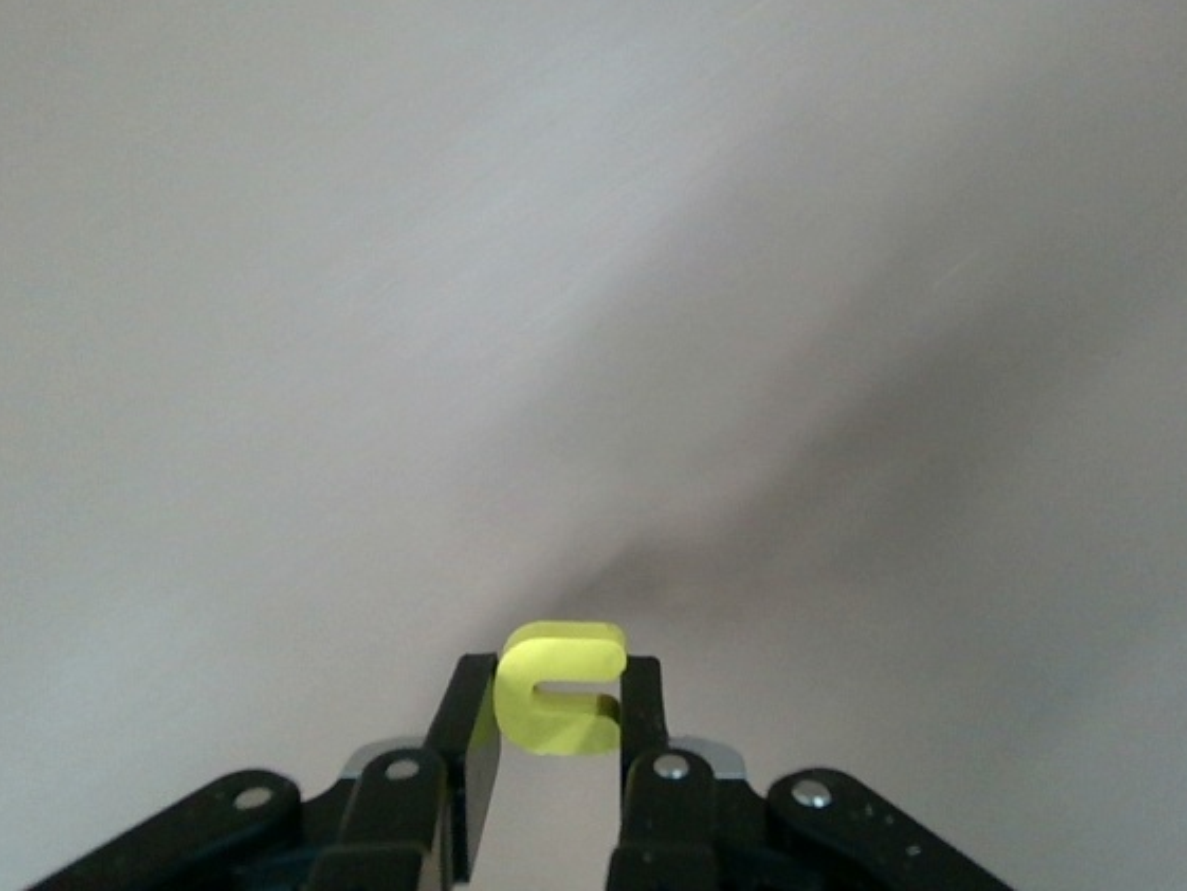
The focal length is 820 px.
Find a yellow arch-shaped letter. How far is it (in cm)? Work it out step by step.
Pixel: (553, 655)
Endpoints: (560, 623), (560, 754)
Apparent size = 754 - 623 = 131 px
Physical size ~ 2.4 cm
Depth = focal length * physical size / apparent size = 820 * 2.4 / 131 = 15.0 cm
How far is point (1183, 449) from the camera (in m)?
0.201
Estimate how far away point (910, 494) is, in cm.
20.8
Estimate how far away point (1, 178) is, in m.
0.214
